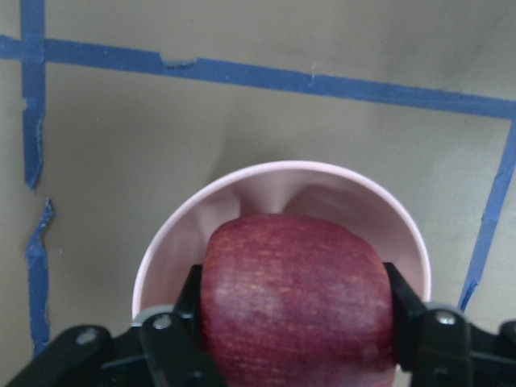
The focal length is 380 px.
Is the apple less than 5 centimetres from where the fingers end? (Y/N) Y.
